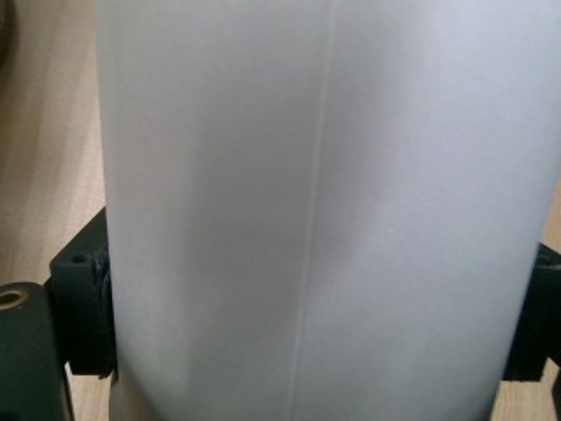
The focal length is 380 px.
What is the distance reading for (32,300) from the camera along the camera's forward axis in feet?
0.208

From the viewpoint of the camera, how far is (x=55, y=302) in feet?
0.219

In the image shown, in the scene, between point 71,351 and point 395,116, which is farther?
point 71,351

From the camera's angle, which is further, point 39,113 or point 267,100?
point 39,113

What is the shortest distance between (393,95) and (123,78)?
0.117 ft

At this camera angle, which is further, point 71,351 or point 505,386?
point 505,386

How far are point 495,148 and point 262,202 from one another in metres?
0.031

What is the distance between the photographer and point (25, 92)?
0.148 metres

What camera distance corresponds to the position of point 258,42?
4.4 centimetres

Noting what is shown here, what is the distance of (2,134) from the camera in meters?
0.143

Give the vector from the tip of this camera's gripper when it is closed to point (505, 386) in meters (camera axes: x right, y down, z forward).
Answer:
(0.098, 0.075, 0.062)

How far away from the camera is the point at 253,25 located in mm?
44

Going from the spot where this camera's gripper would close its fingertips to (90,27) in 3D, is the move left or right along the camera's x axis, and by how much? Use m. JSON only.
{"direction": "left", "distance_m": 0.083}

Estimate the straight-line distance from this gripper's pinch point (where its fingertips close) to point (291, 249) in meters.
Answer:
0.060

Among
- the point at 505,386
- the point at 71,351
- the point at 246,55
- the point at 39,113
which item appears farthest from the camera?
the point at 505,386

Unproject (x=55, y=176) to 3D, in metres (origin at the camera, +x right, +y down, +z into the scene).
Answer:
(-0.090, -0.014, 0.145)

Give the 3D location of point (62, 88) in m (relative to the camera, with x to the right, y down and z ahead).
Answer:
(-0.091, -0.051, 0.151)

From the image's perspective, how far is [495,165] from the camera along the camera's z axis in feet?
0.173

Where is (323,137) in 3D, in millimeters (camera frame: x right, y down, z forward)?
(5, -9, 48)

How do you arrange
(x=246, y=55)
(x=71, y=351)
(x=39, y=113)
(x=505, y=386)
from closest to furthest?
(x=246, y=55)
(x=71, y=351)
(x=39, y=113)
(x=505, y=386)

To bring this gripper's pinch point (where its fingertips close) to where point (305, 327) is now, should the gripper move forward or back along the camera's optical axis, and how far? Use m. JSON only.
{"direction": "back", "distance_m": 0.057}

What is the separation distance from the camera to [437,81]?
0.048 m

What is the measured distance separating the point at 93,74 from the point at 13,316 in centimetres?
12.7

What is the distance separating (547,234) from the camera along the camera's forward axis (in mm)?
191

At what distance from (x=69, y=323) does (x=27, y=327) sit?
1.2 centimetres
